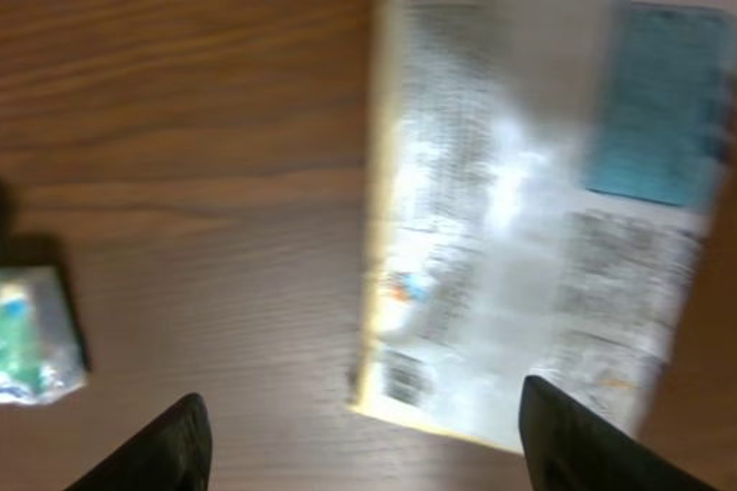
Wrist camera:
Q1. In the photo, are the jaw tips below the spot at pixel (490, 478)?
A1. no

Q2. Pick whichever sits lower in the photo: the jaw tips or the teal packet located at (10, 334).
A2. the jaw tips

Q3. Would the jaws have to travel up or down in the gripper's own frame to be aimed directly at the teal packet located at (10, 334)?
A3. down

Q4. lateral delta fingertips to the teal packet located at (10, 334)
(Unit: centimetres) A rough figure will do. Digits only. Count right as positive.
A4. -17

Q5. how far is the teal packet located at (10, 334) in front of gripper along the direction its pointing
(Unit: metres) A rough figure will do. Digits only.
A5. 0.12

